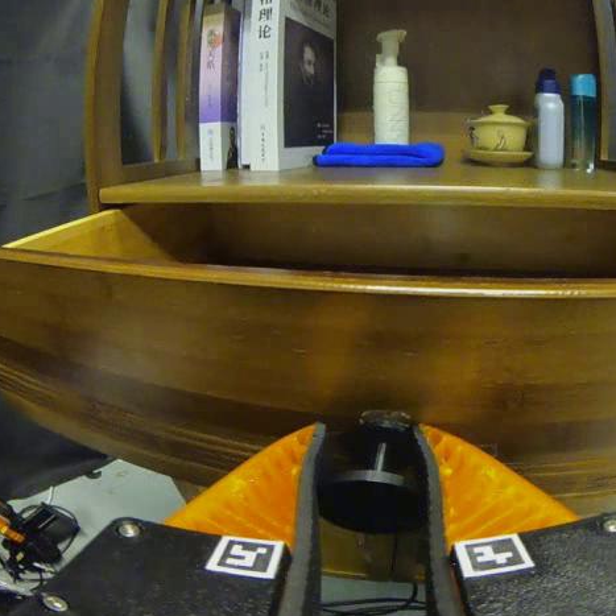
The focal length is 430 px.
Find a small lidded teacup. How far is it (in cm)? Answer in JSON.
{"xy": [499, 133], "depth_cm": 46.9}
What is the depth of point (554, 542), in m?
0.056
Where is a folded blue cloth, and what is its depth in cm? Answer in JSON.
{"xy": [380, 153], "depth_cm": 47.1}
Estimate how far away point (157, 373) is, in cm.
15.9
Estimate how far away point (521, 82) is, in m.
0.566
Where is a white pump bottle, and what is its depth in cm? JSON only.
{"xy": [392, 90], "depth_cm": 49.3}
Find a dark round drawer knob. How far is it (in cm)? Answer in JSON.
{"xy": [368, 496], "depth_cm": 10.7}
